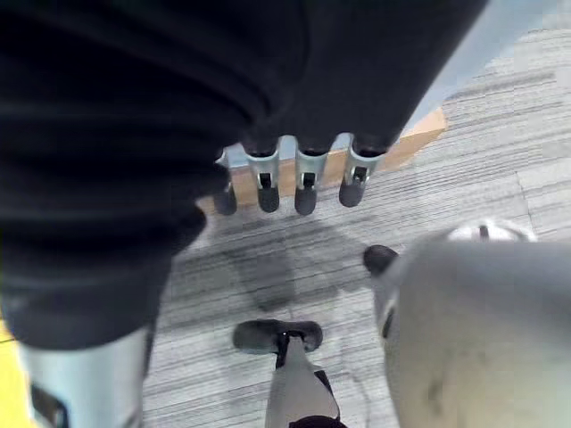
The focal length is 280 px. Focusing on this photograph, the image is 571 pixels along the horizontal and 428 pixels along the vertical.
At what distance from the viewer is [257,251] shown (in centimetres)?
64.0

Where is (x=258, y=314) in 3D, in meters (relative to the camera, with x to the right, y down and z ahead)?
(-0.028, 0.194, 0.634)

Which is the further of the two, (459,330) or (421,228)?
(421,228)

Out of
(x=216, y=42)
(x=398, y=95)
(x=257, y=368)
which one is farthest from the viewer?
(x=257, y=368)

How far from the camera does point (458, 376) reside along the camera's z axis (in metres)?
0.106

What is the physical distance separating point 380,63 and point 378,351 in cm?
66.8

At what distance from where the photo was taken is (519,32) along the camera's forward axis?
0.147m

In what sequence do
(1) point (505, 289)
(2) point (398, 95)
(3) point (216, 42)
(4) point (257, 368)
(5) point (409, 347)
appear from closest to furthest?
(3) point (216, 42) < (2) point (398, 95) < (1) point (505, 289) < (5) point (409, 347) < (4) point (257, 368)

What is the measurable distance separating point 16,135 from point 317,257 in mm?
615

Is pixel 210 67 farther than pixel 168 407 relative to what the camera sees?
No

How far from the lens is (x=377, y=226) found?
2.098 ft

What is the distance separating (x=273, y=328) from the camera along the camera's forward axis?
56.9cm

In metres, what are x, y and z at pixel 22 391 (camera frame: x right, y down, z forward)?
(-0.326, 0.216, 0.370)

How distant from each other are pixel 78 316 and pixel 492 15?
20.5cm

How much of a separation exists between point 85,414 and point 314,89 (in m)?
0.130

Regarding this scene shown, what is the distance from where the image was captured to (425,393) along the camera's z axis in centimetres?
12.1

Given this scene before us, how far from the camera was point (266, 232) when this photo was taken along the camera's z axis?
0.645 metres

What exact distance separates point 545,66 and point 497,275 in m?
0.877

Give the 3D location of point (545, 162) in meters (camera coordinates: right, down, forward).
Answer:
(0.623, -0.147, 0.637)

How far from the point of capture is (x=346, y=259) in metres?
0.636

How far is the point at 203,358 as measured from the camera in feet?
1.932

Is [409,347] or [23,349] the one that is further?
[409,347]

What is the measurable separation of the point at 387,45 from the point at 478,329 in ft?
0.330
